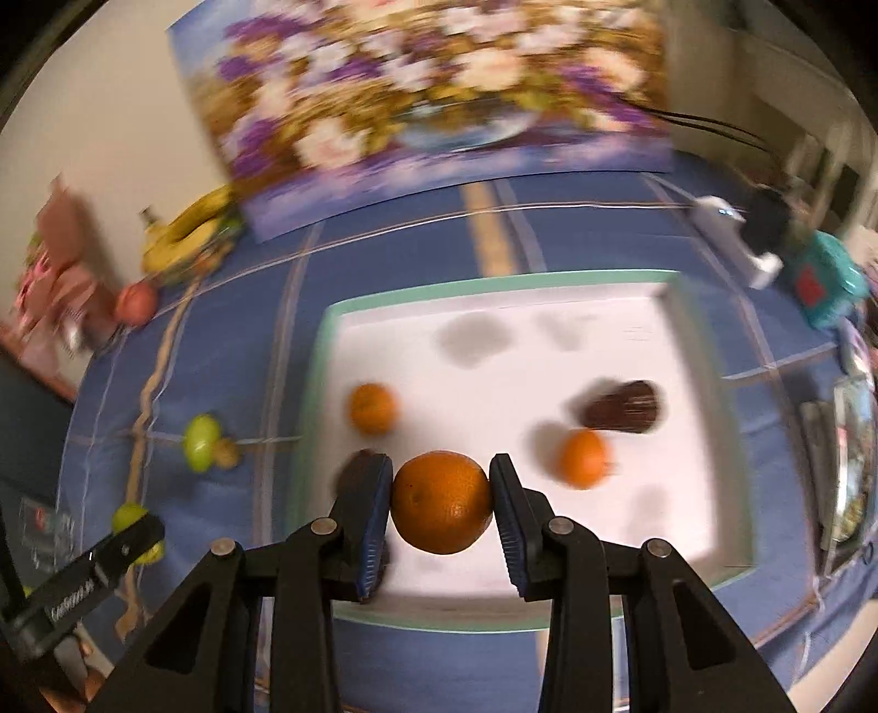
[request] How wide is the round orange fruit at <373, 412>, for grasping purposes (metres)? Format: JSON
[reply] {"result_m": 0.032}
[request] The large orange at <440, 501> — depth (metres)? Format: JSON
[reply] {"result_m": 0.101}
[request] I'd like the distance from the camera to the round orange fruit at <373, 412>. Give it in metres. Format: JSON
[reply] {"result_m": 0.209}
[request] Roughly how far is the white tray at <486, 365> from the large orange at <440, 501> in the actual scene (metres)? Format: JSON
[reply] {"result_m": 0.147}
